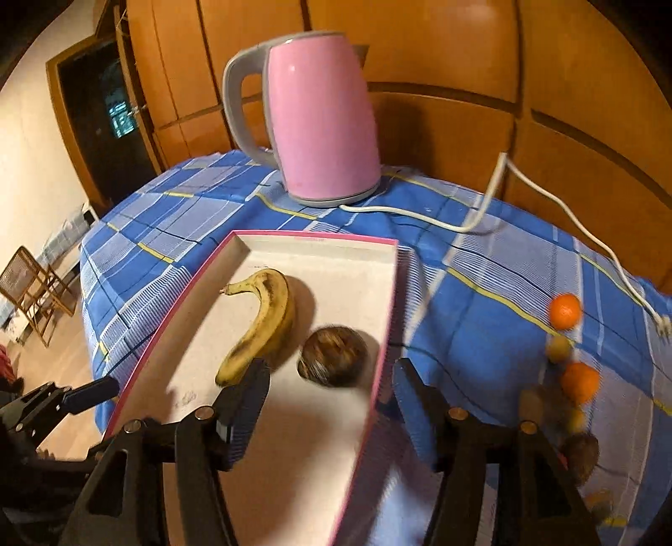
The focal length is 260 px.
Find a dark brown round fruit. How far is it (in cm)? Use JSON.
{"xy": [334, 353], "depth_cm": 16.6}
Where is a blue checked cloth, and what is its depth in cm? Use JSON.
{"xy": [470, 321], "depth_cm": 20.3}
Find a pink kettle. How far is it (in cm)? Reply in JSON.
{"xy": [318, 112], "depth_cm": 24.7}
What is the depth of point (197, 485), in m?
0.044
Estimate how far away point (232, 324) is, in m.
0.225
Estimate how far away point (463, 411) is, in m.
0.073
